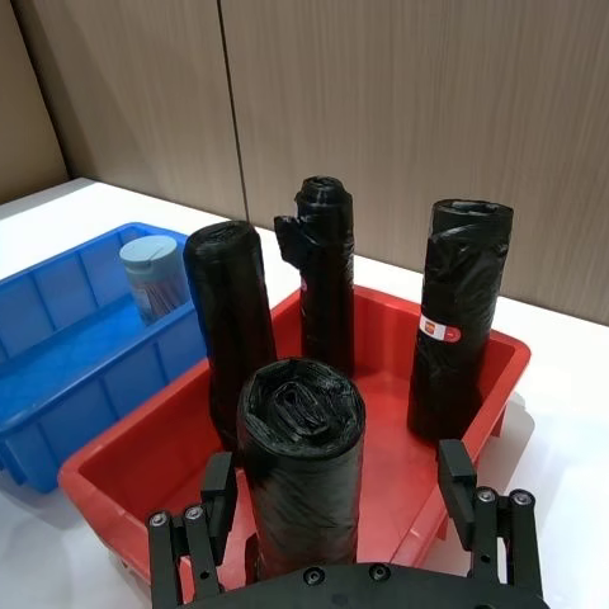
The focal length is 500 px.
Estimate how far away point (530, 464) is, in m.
0.34
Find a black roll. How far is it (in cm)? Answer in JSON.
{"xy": [298, 462], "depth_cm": 14.7}
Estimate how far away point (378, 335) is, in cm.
39.2
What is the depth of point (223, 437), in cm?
32.0
